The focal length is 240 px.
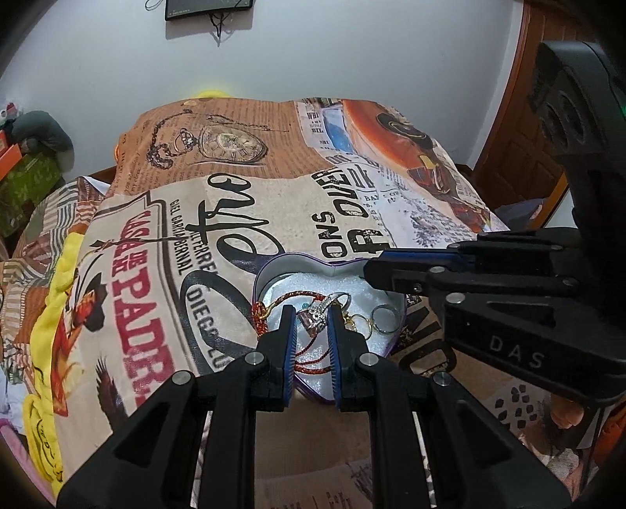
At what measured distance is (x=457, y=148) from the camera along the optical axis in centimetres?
164.3

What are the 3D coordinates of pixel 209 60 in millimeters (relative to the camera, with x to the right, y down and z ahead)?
(-493, -906, 787)

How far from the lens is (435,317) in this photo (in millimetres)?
159

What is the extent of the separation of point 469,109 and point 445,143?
38.5 centimetres

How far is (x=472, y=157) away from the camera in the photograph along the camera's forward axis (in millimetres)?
1710

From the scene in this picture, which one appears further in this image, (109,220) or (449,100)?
(449,100)

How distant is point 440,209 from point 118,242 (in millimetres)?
413

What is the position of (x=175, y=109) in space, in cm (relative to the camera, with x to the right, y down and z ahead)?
(-30.1, -31.3, 39.3)

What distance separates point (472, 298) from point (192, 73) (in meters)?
1.306

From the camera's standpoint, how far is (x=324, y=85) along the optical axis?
106.6 cm

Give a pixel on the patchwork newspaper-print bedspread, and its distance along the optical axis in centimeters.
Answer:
(235, 196), 26.4 centimeters

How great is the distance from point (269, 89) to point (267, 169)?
3.187 ft

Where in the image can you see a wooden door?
(520, 118)

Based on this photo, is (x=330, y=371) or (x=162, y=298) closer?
(x=330, y=371)

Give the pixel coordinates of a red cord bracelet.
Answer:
[259, 318]

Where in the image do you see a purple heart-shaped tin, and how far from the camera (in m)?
(297, 263), 0.166 m

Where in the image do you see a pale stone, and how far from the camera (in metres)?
[313, 318], 0.142 metres

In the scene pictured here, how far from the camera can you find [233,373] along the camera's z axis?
6.9 cm

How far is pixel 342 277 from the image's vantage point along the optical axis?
0.562ft

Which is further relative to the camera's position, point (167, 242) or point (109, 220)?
point (109, 220)

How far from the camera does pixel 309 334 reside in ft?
0.446

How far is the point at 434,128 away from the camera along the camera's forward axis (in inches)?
56.98
